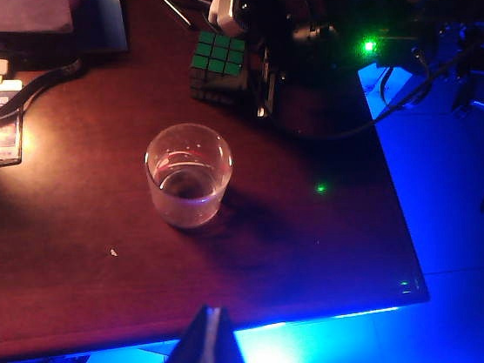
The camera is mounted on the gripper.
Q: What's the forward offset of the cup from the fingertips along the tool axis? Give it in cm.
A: 30.8
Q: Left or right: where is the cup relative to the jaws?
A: left
